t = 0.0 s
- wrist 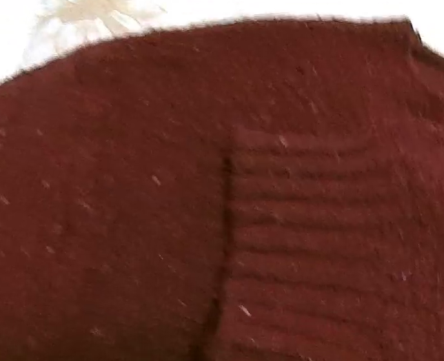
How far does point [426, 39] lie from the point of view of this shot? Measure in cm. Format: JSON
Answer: {"answer_cm": 24}
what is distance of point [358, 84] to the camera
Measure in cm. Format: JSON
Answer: {"answer_cm": 19}
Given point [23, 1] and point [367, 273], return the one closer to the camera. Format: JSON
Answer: {"answer": "point [367, 273]"}
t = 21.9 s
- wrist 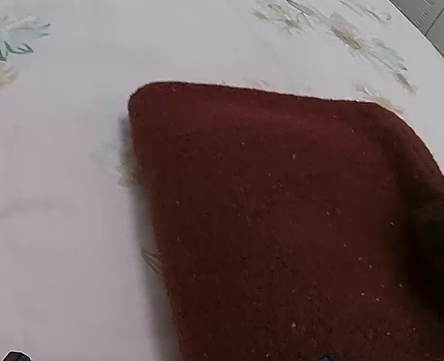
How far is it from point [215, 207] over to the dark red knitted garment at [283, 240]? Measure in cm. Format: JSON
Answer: {"answer_cm": 4}
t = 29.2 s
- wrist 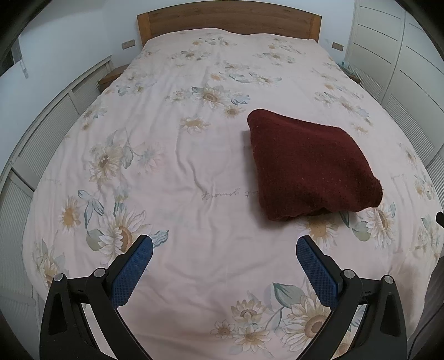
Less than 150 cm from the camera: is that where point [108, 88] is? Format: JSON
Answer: {"answer": true}
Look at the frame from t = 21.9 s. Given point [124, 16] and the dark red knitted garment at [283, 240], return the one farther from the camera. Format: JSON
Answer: {"answer": "point [124, 16]"}
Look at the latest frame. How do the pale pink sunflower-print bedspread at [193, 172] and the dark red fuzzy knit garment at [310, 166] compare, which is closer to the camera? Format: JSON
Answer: {"answer": "dark red fuzzy knit garment"}
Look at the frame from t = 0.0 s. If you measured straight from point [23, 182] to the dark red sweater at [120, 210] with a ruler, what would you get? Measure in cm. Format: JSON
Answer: {"answer_cm": 5}
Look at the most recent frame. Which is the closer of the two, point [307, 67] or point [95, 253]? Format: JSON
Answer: {"answer": "point [95, 253]"}
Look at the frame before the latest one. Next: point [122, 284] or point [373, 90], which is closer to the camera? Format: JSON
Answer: {"answer": "point [122, 284]"}
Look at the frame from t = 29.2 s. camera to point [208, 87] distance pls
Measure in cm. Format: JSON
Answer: {"answer_cm": 55}
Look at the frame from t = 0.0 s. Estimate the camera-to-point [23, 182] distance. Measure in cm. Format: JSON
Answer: {"answer_cm": 17}
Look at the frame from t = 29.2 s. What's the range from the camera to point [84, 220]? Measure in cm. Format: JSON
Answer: {"answer_cm": 28}
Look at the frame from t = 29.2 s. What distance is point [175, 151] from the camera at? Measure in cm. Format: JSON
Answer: {"answer_cm": 37}
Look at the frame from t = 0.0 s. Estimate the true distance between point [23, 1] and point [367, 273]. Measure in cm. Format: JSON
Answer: {"answer_cm": 29}
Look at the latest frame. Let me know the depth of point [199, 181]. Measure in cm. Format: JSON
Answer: {"answer_cm": 33}
